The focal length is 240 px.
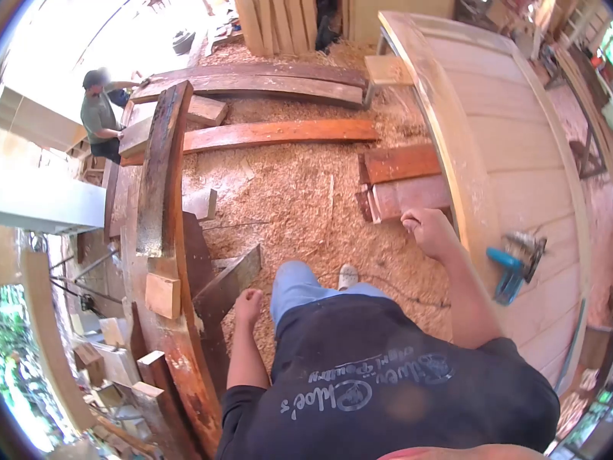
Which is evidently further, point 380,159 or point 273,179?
point 273,179

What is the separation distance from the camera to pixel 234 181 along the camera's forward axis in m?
1.55

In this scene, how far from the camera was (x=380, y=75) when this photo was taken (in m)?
0.69

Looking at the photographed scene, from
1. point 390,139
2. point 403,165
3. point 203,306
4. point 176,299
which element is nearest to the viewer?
point 176,299

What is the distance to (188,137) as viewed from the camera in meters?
1.47

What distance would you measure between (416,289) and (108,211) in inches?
136.98

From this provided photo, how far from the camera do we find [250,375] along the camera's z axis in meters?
0.40

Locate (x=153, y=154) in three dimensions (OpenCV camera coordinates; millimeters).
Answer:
(-552, -261, 677)

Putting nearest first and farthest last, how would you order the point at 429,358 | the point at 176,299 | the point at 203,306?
the point at 429,358 < the point at 176,299 < the point at 203,306

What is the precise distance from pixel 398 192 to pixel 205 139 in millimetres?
1339

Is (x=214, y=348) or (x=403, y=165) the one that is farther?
(x=403, y=165)

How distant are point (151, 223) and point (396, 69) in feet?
3.33

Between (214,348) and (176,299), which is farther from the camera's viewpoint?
(214,348)

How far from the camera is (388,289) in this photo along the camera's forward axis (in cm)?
138.6

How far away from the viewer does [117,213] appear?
2336 mm

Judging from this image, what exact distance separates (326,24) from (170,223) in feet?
6.33

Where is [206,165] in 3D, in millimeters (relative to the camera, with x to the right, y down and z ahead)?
(-740, -464, 1577)

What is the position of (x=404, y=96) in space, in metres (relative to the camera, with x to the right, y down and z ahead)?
(0.761, -1.058, 1.528)

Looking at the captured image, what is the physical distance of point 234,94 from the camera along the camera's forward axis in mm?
1487

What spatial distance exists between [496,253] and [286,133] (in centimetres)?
135.6

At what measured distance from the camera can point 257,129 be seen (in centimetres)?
145.2

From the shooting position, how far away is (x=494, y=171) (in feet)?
1.84

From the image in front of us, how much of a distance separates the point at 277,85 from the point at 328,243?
3.862ft
